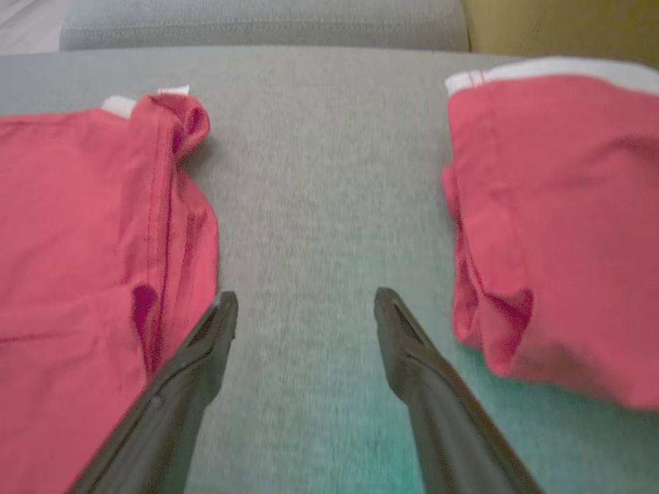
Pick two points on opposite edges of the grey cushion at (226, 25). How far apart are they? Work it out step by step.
Actual size ≈ 50.8 cm
Endpoints: (64, 25), (465, 25)
Size in pixels = 465 - 64 = 401 px
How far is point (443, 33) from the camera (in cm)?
38.9
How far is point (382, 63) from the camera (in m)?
0.246
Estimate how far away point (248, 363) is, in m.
0.124
